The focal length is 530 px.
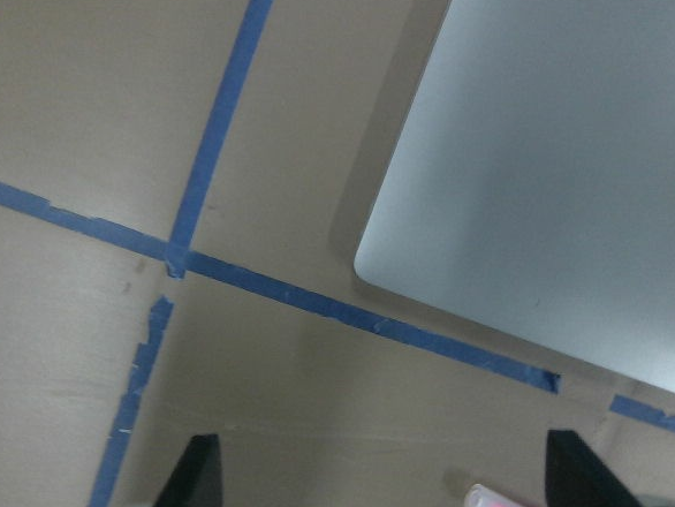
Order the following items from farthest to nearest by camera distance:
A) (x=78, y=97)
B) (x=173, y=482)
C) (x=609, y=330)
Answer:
(x=609, y=330) > (x=78, y=97) > (x=173, y=482)

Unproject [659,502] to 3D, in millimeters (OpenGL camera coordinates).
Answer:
(184, -143, -303)

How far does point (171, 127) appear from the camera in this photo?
26.3 cm

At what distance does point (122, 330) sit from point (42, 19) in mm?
156

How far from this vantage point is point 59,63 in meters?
0.257

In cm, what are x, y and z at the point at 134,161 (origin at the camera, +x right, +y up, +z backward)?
(-10.1, 4.5, -26.4)

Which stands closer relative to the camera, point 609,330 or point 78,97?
point 78,97

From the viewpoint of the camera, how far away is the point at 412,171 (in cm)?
26.7

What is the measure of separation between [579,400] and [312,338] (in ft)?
0.494

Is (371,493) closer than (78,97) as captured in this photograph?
No

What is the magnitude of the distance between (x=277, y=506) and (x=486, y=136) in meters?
0.225

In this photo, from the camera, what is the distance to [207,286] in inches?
10.78

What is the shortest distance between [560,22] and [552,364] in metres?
0.176

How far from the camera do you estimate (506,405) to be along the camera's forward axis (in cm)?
28.9

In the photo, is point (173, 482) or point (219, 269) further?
point (219, 269)

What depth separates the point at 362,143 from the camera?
270mm

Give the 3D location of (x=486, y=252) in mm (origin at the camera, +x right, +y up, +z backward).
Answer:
(76, 0, -272)

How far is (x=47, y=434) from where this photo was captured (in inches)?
10.96

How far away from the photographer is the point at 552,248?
0.897 ft

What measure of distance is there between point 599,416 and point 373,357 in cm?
13.1

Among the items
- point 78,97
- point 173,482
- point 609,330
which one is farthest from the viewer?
point 609,330

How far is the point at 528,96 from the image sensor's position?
263 mm

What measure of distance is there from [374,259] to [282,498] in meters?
0.140
